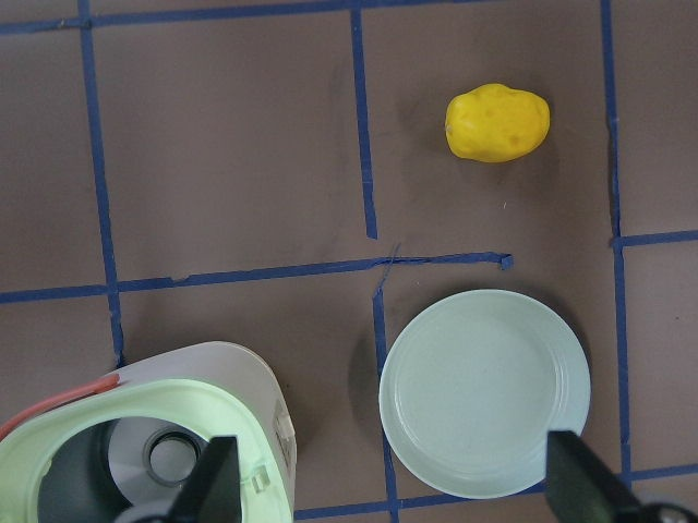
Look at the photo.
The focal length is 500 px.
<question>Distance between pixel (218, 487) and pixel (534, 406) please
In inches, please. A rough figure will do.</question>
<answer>~17 in</answer>
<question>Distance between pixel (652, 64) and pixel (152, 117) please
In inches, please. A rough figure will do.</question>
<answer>~19 in</answer>
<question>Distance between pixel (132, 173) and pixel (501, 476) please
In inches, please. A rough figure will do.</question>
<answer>~18 in</answer>
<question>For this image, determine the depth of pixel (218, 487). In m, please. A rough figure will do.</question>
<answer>~0.13 m</answer>
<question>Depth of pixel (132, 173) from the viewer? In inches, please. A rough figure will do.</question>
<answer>~18 in</answer>
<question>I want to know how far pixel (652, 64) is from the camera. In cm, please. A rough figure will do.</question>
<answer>~48 cm</answer>
